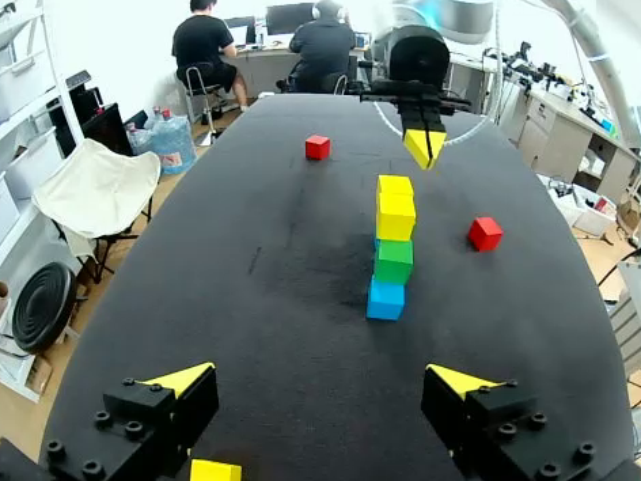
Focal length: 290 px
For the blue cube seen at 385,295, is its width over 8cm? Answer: no
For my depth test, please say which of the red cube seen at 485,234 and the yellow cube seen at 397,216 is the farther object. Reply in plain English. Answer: The red cube lies farther out.
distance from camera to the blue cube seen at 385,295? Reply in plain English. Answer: Around 24.8cm.
